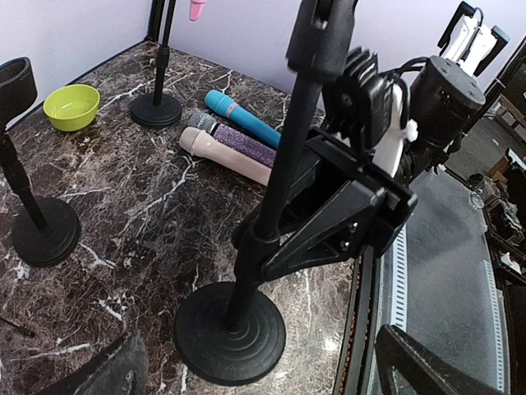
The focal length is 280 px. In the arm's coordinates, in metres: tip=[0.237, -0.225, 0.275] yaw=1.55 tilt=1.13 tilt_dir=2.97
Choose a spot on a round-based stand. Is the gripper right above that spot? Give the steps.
Round-based stand: at (225, 357)
Going straight down, the gripper lands at: (201, 374)
Error right in the image ~ 0.021 m
Error up in the image ~ 0.018 m
Image right, in the arm's axes = (cos(yaw), sin(yaw)) = (cos(1.55), sin(1.55)) = (0.021, 1.000)
Image up, in the arm's axes = (-sin(yaw), cos(yaw)) = (-1.000, 0.021)
Move = error right * image right + error up * image up = 0.021 * (0.021, 1.000) + 0.018 * (-1.000, 0.021) = (-0.018, 0.021) m
Goal = tip + move = (0.237, -0.225) + (-0.018, 0.021) = (0.219, -0.204) m
Distance to move = sqrt((-0.018)**2 + 0.021**2) = 0.028 m
Lined up (within 0.02 m)? 0.028 >= 0.02, so no
